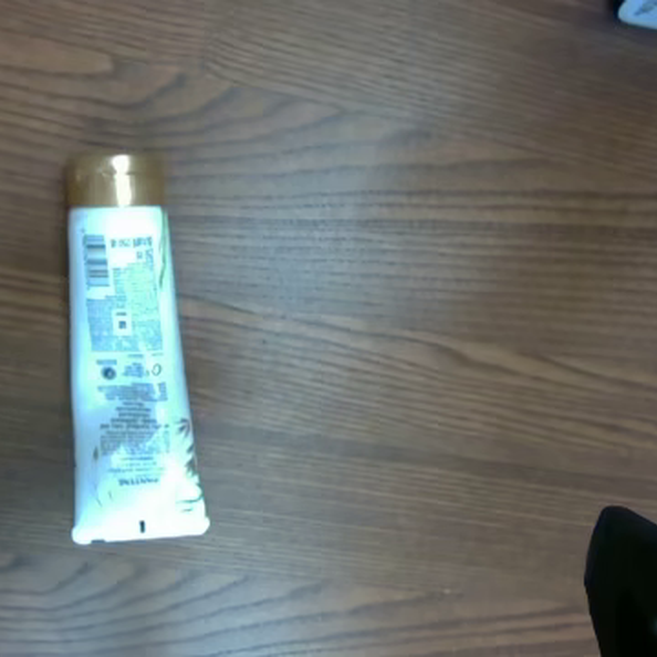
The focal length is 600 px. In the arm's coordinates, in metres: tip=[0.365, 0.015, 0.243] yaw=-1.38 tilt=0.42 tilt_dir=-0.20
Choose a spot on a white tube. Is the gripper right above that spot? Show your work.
White tube: pixel (139, 491)
Going straight down, the gripper lands at: (192, 357)
Gap right in the picture ≈ -0.030 m
Gap up in the picture ≈ -0.072 m
Picture right, in the arm's axes = (cos(yaw), sin(yaw)) = (cos(-1.38), sin(-1.38)) = (0.190, -0.982)
Picture up, in the arm's axes = (-sin(yaw), cos(yaw)) = (0.982, 0.190)
Move = gap right × picture right + gap up × picture up = -0.030 × (0.190, -0.982) + (-0.072) × (0.982, 0.190) = (-0.076, 0.016) m
Target = tip + move = (0.365, 0.015) + (-0.076, 0.016) = (0.289, 0.031) m
Length of the move = √((-0.076)² + 0.016²) = 0.078 m
Lined up (within 0.02 m)? 0.078 ≥ 0.02, so no
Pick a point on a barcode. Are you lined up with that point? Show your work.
Barcode: pixel (93, 239)
Going straight down, the gripper lands at: (192, 357)
Gap right in the picture ≈ -0.050 m
Gap up in the picture ≈ 0.063 m
Picture right, in the arm's axes = (cos(yaw), sin(yaw)) = (cos(-1.38), sin(-1.38)) = (0.190, -0.982)
Picture up, in the arm's axes = (-sin(yaw), cos(yaw)) = (0.982, 0.190)
Move = gap right × picture right + gap up × picture up = -0.050 × (0.190, -0.982) + 0.063 × (0.982, 0.190) = (0.052, 0.061) m
Target = tip + move = (0.365, 0.015) + (0.052, 0.061) = (0.417, 0.076) m
Length of the move = √(0.052² + 0.061²) = 0.080 m
Lined up (within 0.02 m)? 0.080 ≥ 0.02, so no
